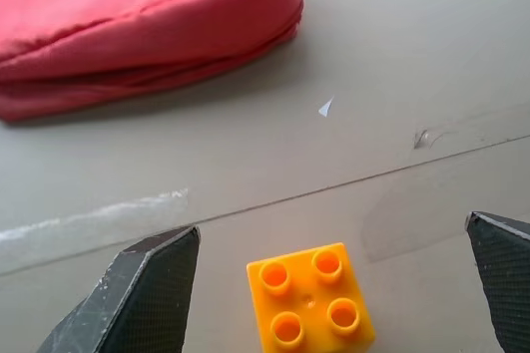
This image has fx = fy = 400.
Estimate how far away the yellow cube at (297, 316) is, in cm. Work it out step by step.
True span ≈ 3.2 cm
Endpoints: (258, 327), (363, 300)
Apparent span = √((363 − 258)² + (327 − 300)²) = 108 px
Distance = focal length × true span ÷ apparent span = 400 × 3.2 ÷ 108 = 11.9 cm
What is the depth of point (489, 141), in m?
0.211
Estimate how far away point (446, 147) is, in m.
0.209
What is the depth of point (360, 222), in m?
0.183
